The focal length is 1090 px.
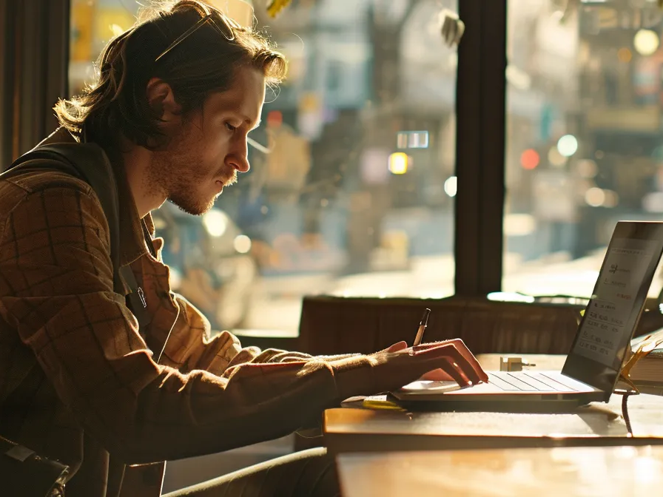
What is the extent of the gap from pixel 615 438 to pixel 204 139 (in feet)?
2.85

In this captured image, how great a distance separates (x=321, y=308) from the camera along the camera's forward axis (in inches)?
124

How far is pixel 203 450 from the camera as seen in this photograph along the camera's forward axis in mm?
1465

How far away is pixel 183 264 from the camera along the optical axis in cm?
402

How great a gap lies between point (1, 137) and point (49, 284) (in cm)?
266

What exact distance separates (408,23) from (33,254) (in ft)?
8.64

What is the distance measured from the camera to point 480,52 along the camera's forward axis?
3.83 meters

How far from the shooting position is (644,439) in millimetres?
1302

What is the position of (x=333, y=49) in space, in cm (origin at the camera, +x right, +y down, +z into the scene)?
(1, -71, 394)

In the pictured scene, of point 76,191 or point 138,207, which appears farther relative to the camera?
point 138,207

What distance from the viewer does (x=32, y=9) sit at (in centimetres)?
397

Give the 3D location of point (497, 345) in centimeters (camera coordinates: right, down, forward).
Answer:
(47, 27, 305)

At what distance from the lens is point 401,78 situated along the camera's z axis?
3916 millimetres

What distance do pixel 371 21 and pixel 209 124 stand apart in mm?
2240

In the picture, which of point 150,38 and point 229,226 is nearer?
point 150,38

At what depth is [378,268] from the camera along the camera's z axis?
3978 mm

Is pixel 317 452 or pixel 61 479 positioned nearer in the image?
pixel 61 479

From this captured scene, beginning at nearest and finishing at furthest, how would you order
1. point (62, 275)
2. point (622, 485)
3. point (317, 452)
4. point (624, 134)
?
point (622, 485) < point (62, 275) < point (317, 452) < point (624, 134)

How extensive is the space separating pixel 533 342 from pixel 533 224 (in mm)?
964

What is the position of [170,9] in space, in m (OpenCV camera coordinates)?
(-0.27, -0.40, 1.86)

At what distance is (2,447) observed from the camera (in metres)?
1.52

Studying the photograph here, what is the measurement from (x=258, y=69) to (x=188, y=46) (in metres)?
0.13

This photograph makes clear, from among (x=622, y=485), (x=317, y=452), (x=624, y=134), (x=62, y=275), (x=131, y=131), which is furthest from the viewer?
(x=624, y=134)
